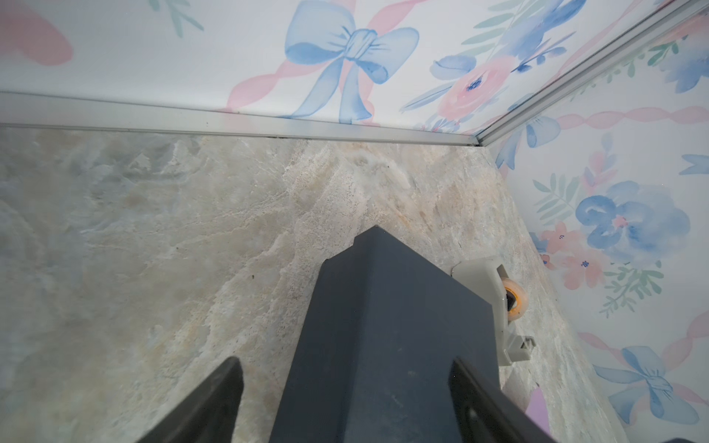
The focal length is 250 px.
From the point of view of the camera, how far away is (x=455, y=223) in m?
0.381

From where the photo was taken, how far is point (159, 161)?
0.169 m

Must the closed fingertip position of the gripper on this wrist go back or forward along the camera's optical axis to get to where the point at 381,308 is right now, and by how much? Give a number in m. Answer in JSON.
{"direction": "forward", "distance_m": 0.045}

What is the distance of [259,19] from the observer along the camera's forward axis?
17.5 centimetres

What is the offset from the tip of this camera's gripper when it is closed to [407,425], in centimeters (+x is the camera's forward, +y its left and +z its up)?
(2.9, -3.0, -4.1)

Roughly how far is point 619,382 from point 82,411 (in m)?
0.857

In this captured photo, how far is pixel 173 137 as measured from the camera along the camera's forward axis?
0.179 metres

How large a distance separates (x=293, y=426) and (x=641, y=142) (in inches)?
27.59

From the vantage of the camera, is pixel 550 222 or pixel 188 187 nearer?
pixel 188 187

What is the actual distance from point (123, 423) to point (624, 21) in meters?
0.745

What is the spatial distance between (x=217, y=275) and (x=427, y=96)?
13.85 inches

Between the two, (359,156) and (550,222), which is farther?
(550,222)

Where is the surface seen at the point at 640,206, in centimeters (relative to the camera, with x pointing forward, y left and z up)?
(47.2, -55.5, 3.7)

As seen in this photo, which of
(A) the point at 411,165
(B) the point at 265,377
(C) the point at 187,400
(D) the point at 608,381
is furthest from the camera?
(D) the point at 608,381

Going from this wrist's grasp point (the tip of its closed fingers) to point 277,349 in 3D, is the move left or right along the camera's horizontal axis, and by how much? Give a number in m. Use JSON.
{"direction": "left", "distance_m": 0.049}

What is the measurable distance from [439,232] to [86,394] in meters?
0.345

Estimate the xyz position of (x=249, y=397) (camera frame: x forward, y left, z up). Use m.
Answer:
(0.154, 0.061, -0.099)

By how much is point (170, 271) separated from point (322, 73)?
0.207 meters

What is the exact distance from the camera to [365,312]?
5.23 inches

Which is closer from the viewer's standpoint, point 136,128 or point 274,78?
point 136,128

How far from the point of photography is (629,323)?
0.510 m

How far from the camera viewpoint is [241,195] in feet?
0.639

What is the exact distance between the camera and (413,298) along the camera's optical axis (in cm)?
15.6

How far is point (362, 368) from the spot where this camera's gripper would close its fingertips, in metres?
0.029

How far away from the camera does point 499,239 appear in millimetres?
456

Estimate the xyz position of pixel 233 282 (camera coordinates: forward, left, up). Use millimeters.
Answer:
(171, 79, -36)

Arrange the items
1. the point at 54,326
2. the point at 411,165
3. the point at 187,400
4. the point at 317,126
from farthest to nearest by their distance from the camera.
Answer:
the point at 411,165 → the point at 317,126 → the point at 54,326 → the point at 187,400
